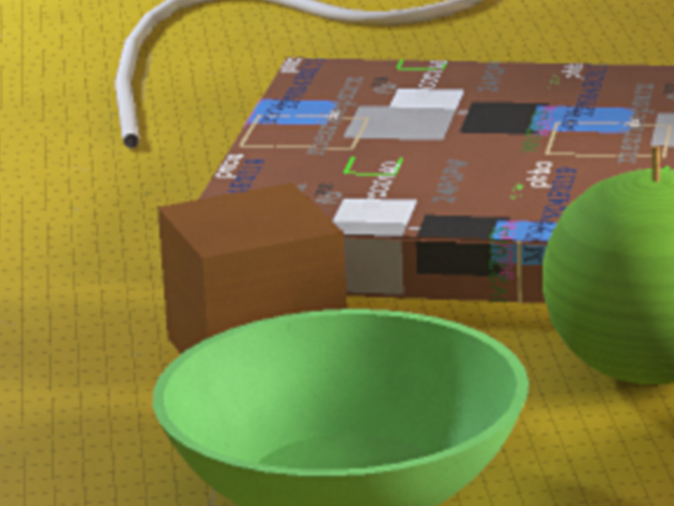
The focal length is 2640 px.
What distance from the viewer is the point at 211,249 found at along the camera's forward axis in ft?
2.471

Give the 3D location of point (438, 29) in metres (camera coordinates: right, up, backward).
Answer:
(0.041, 0.090, -1.063)

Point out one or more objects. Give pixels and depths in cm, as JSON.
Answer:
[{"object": "book", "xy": [534, 137], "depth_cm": 88.8}, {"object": "block", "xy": [246, 261], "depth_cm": 75.3}]

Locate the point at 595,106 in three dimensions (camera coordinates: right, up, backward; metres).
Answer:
(0.089, 0.050, -0.912)

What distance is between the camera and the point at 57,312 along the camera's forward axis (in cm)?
82.3

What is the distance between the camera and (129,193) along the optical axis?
0.913m

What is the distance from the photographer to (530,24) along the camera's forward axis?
1.063 metres

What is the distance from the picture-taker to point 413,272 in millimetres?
817

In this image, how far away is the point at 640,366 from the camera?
0.736 metres

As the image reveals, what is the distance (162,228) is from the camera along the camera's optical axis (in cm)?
78.4

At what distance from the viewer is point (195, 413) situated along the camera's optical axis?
0.710 metres
